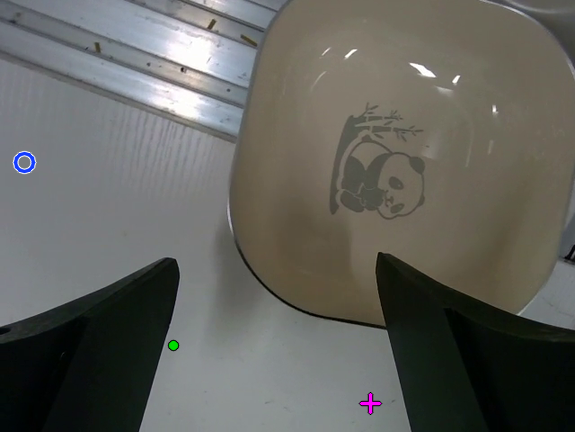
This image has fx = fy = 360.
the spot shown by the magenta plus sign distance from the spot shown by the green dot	12.4 cm
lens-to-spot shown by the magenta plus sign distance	21.6 cm
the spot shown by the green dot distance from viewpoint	20.6 cm
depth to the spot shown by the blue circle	17.7 cm
